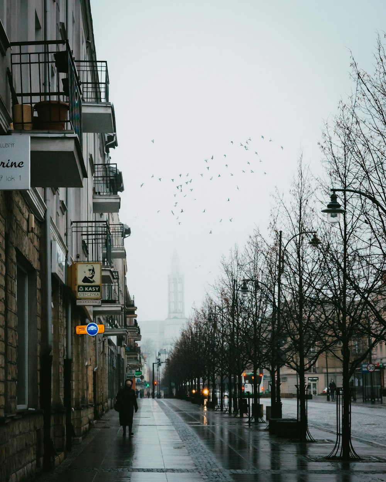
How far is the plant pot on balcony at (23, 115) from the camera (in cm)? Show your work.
Edge pixels: (22, 104), (22, 129)
Actual span: about 33.2 cm
Span in the image = 129 - 104 = 25 px
Focal length: about 750 px
Depth = focal length * actual span / span in the image = 750 * 33.2 / 25 = 996.0 cm
